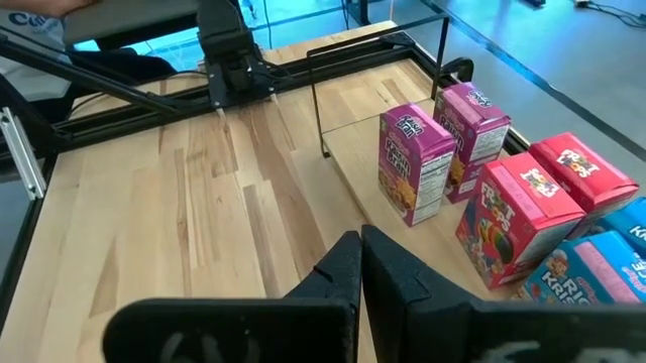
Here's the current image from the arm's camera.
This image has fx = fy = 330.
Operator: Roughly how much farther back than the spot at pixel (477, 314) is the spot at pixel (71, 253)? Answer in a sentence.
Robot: Depth difference is 42.6 cm.
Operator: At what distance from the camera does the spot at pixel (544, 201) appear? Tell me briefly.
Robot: About 25.4 cm.
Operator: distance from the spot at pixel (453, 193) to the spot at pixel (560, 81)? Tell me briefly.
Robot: Around 221.8 cm.
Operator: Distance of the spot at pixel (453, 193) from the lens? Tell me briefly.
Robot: Approximately 39.8 cm.
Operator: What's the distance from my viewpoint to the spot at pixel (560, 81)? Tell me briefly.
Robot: About 206.0 cm.
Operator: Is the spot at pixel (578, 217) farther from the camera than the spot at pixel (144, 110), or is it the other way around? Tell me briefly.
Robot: the spot at pixel (144, 110)
